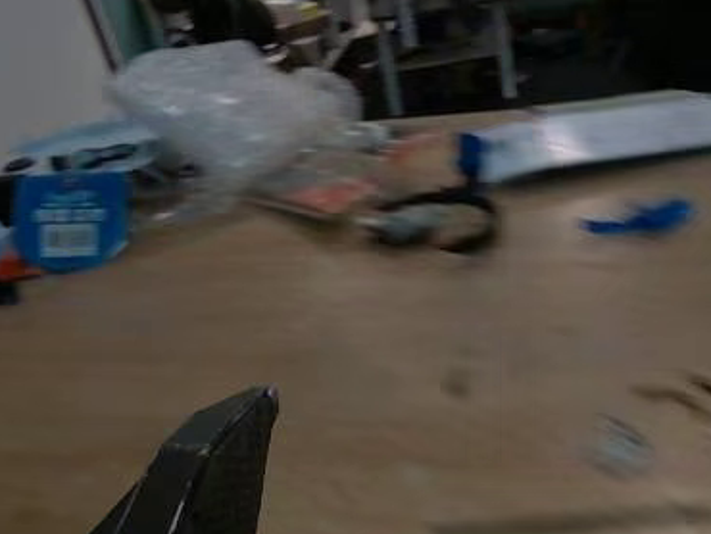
Question: How far back from the lens is the spot at [506, 202]? [centimeters] Tell me briefly.
Answer: Roughly 49.5 cm.

Question: Which of the spot at [494, 221] and the spot at [575, 511] is the camera farther from? Answer in a sentence.
Answer: The spot at [494, 221] sits farther back.

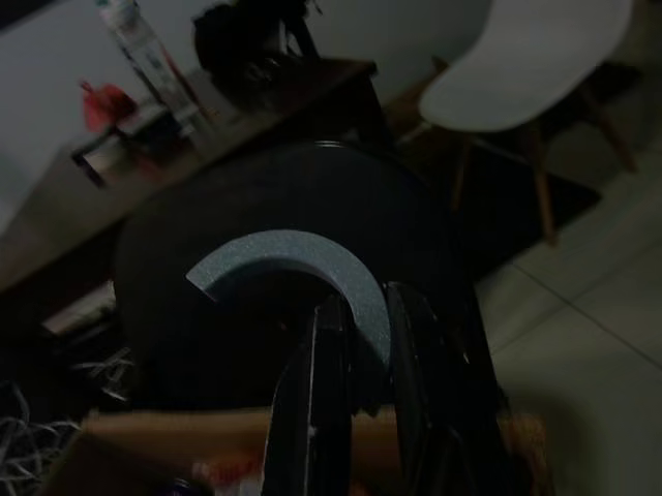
Question: How far back from the lens is the spot at [407, 438]? [centimeters] Tell me briefly.
Answer: Roughly 7.0 cm.

Question: Which of the spot at [384, 179] and the spot at [179, 119] is the camera farther from? Answer in a sentence.
Answer: The spot at [179, 119] sits farther back.

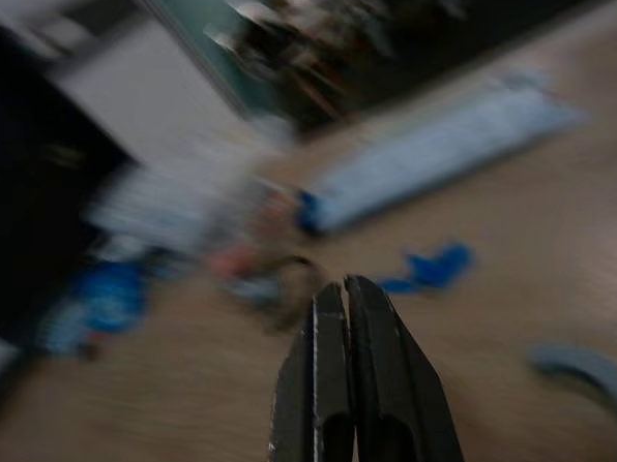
Question: How far back from the lens is the spot at [291, 394]? [centimeters] Tell me briefly.
Answer: Roughly 7.2 cm.

Question: Which of the spot at [136, 207] and the spot at [379, 382] is the camera farther from? Answer in a sentence.
Answer: The spot at [136, 207] sits farther back.

